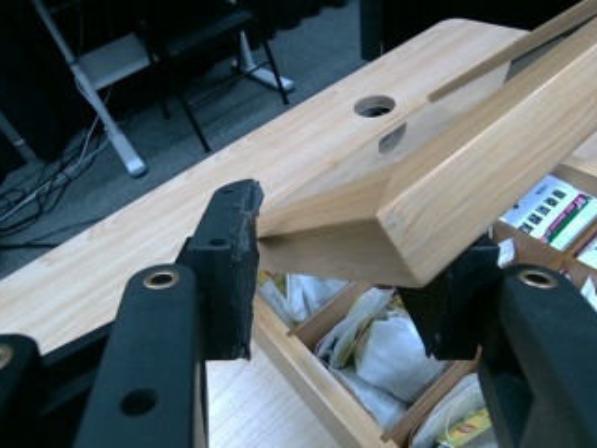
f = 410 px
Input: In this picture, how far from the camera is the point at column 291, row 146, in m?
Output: Depth: 0.467 m.
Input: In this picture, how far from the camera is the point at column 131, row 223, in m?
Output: Depth: 0.426 m.
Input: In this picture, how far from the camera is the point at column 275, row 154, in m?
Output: Depth: 0.464 m.
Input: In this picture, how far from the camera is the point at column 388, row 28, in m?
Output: Depth: 1.347 m.
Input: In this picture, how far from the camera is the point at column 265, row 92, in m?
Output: Depth: 1.980 m.
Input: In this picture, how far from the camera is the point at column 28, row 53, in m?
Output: Depth: 1.733 m.
